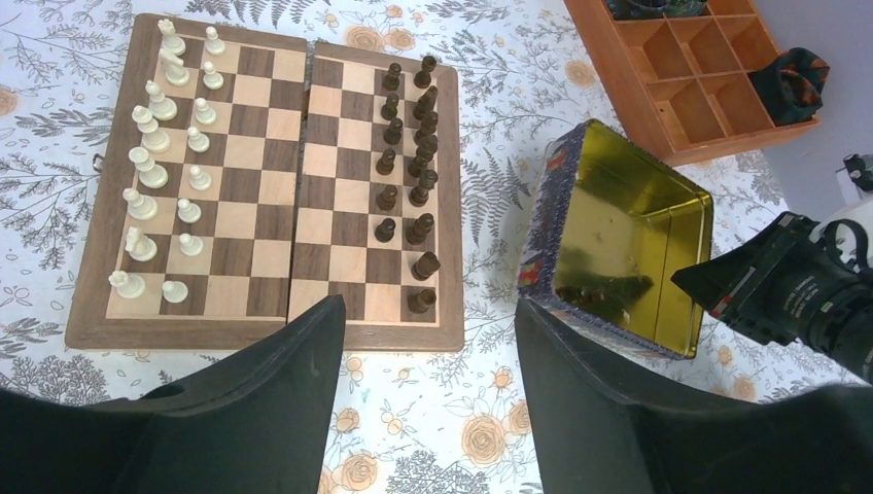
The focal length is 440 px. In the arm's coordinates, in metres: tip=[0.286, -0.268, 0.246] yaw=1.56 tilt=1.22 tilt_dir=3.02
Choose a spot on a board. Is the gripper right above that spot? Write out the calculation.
Board: at (244, 301)
Spot straight below the gripper: (354, 365)
Gap right in the image ≈ -0.088 m
Gap up in the image ≈ 0.043 m
Image right, in the arm's axes = (cos(yaw), sin(yaw)) = (cos(1.56), sin(1.56)) = (0.011, 1.000)
Image up, in the arm's axes = (-sin(yaw), cos(yaw)) = (-1.000, 0.011)
Move = gap right · image right + gap up · image up = -0.088 · (0.011, 1.000) + 0.043 · (-1.000, 0.011) = (-0.044, -0.088) m
Target = tip + move = (0.286, -0.268) + (-0.044, -0.088) = (0.242, -0.356) m
Distance to move = √((-0.044)² + (-0.088)²) = 0.098 m
Lined up (within 0.02 m)? 0.098 ≥ 0.02, so no
